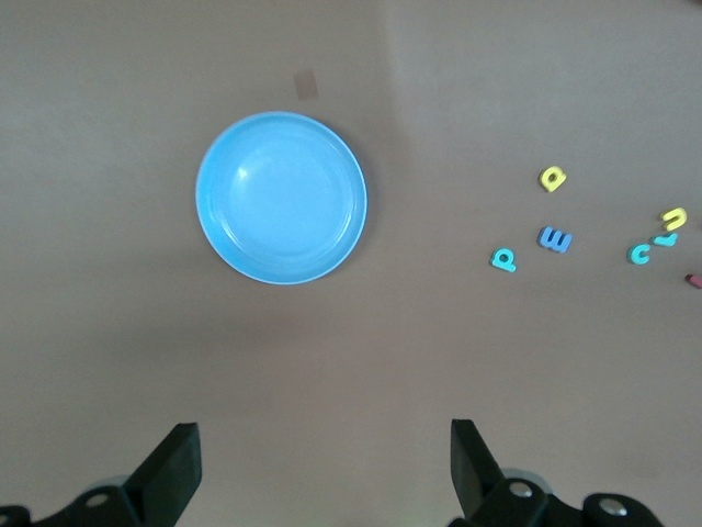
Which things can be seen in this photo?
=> A blue plate, several small colourful letter-shaped pieces and two black gripper fingers can be seen on or above a greyish surface.
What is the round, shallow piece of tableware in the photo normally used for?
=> It is normally used for serving or holding food.
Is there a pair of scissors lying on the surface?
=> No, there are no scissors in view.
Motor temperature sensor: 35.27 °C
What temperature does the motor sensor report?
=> The motor sensor reports 35.27 °C.
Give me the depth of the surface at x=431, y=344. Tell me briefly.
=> 561 millimetres, roughly.
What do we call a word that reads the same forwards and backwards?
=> A palindrome
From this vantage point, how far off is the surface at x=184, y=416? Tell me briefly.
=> Looks like 584 millimetres.
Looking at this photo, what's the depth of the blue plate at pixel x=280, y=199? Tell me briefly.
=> Around 510 millimetres.
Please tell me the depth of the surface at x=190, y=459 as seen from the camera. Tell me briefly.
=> That's 142 millimetres.
